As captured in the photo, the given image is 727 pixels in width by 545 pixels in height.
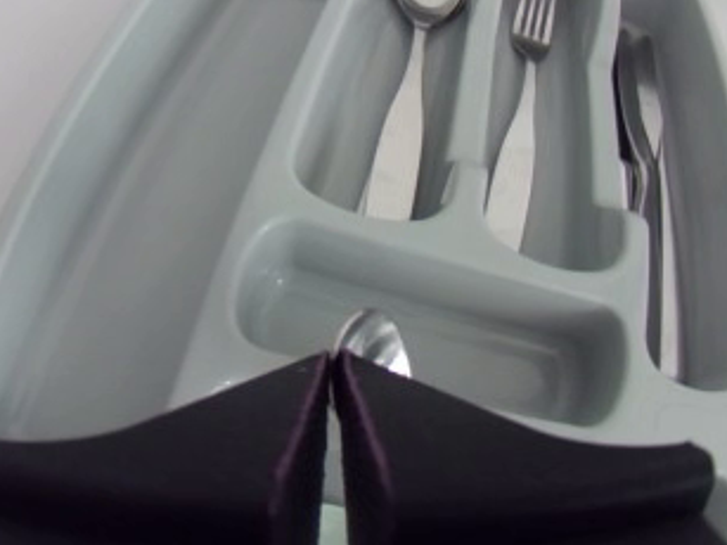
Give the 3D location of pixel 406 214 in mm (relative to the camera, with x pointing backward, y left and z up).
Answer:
(-217, -17, 23)

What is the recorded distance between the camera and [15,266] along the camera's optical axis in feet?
0.515

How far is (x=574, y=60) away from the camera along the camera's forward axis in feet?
0.847

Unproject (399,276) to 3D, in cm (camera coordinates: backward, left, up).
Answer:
(-17.6, -1.2, -0.1)

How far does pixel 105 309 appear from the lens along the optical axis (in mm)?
190

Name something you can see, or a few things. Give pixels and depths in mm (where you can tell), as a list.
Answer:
- small spoon [375,332]
- fork [536,17]: 276 mm

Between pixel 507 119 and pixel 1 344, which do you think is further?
pixel 507 119

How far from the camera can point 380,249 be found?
0.167 m

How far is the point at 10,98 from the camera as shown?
22.9 centimetres

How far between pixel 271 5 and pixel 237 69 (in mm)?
53

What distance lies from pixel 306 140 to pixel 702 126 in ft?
0.662

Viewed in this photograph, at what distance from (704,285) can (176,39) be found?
0.874 feet

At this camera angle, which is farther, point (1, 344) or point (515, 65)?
point (515, 65)

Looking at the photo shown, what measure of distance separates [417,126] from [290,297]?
100 millimetres

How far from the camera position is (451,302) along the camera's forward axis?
18.3 cm

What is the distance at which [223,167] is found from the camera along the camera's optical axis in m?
0.222

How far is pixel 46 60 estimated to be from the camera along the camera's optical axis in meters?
0.242

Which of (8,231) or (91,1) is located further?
(91,1)
